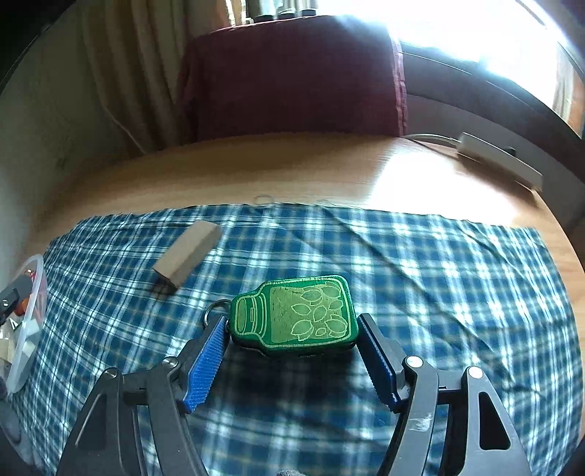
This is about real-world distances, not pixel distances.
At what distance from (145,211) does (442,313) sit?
0.318 meters

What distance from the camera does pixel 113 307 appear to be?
14.8 centimetres

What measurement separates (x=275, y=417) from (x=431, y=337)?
0.333ft

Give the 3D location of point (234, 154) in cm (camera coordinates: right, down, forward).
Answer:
(-8.5, -14.6, 29.7)

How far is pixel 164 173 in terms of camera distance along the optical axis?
11.76 inches

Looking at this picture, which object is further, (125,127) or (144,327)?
(125,127)

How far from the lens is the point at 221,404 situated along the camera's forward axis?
3.96 inches

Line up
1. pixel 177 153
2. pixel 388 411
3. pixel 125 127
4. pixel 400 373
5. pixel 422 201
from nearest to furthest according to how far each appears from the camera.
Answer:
pixel 400 373, pixel 388 411, pixel 422 201, pixel 177 153, pixel 125 127

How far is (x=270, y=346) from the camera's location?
0.097 meters

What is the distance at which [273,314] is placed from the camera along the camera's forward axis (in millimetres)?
107

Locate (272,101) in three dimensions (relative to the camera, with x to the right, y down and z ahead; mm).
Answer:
(-38, -276, 336)

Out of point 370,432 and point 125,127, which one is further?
point 125,127

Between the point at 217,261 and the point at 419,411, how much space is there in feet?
0.526

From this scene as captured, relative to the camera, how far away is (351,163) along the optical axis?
246 millimetres

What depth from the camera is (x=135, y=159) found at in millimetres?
405

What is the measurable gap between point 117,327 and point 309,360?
0.505 feet

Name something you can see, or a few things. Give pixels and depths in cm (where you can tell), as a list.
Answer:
- blue plaid cloth (439, 275): 13.8 cm
- metal ring (216, 309)
- green jar-shaped tin (305, 315): 10.5 cm
- white power strip (501, 161)
- wooden block (188, 253): 16.1 cm

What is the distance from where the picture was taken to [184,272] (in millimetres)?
158
